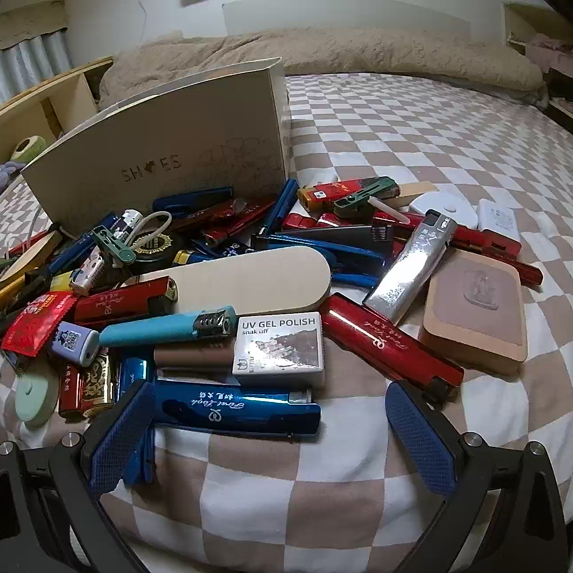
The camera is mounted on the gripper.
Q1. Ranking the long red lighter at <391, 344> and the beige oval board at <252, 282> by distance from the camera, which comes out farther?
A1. The beige oval board, I'd say.

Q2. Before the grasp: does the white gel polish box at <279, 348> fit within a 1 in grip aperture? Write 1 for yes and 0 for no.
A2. 0

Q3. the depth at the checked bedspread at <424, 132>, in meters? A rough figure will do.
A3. That's 0.30 m.

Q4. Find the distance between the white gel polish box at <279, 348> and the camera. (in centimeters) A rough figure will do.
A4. Close to 12 cm.

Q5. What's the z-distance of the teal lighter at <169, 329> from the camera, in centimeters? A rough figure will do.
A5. Close to 13 cm.

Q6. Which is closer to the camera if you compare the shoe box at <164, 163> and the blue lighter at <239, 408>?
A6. The blue lighter is nearer the lens.

